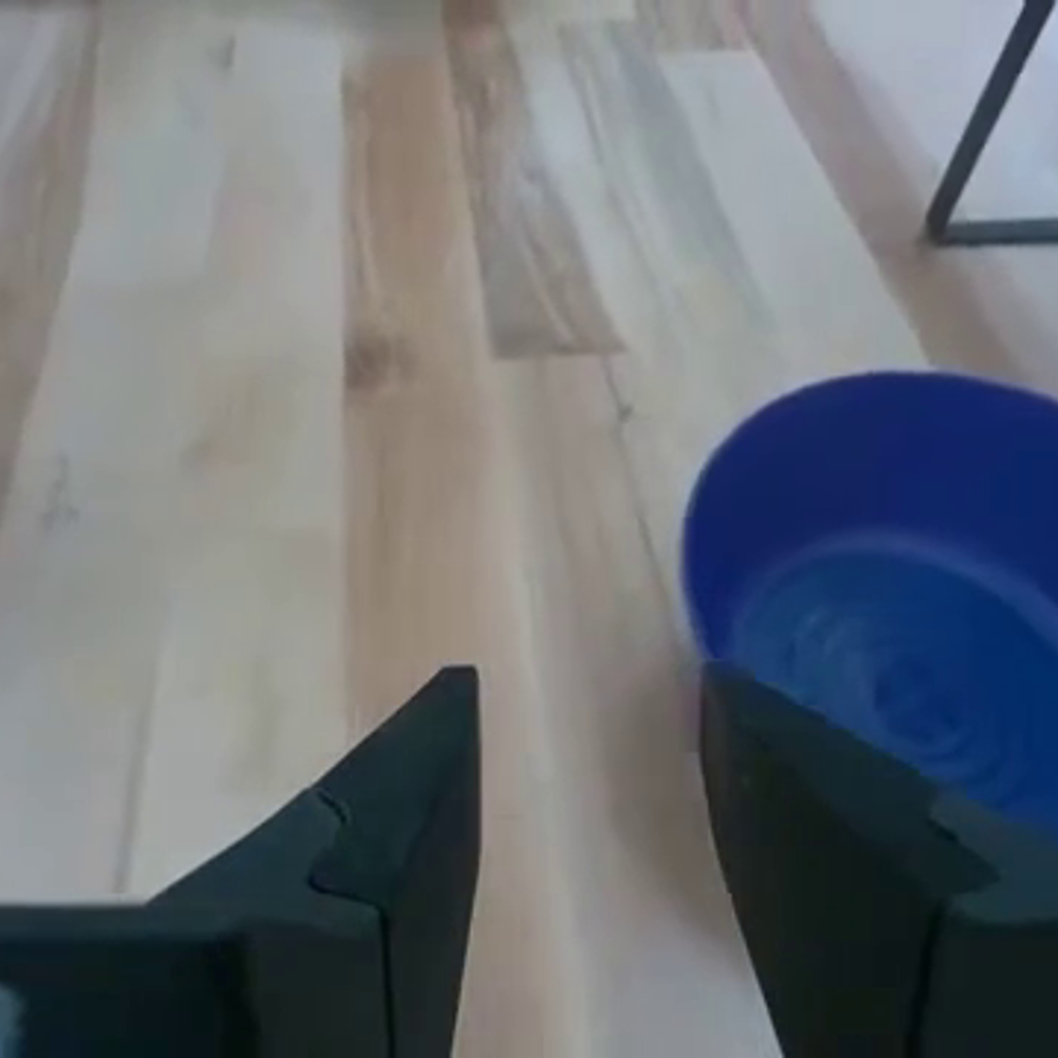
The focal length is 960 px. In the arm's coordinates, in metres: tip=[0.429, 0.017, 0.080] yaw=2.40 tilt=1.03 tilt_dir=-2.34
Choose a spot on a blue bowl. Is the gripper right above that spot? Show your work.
Blue bowl: at (977, 574)
Spot straight below the gripper: (534, 927)
Gap right in the picture ≈ 0.106 m
Gap up in the picture ≈ 0.081 m
Picture right, in the arm's axes = (cos(yaw), sin(yaw)) = (cos(2.40), sin(2.40)) = (-0.737, 0.675)
Picture up, in the arm's axes = (-sin(yaw), cos(yaw)) = (-0.675, -0.737)
Move = gap right × picture right + gap up × picture up = 0.106 × (-0.737, 0.675) + 0.081 × (-0.675, -0.737) = (-0.133, 0.012) m
New position = tip + move = (0.429, 0.017) + (-0.133, 0.012) = (0.296, 0.029) m
Length of the move = √((-0.133)² + 0.012²) = 0.134 m
Lined up (within 0.02 m)? 0.134 ≥ 0.02, so no
